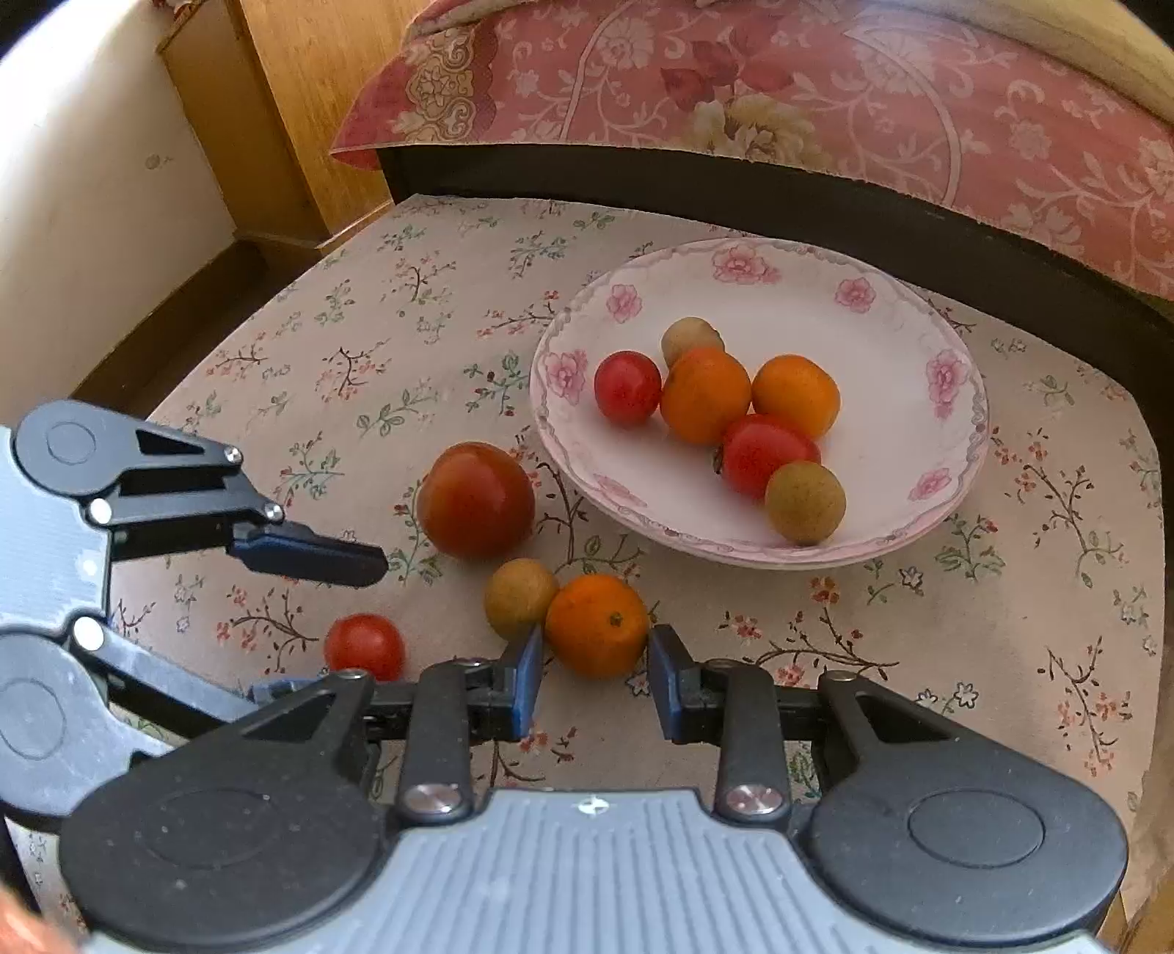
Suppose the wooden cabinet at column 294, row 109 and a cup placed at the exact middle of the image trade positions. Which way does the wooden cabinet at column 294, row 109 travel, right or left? right
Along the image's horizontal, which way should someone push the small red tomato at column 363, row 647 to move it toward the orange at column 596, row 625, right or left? right
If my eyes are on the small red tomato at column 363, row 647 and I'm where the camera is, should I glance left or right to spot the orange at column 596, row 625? right
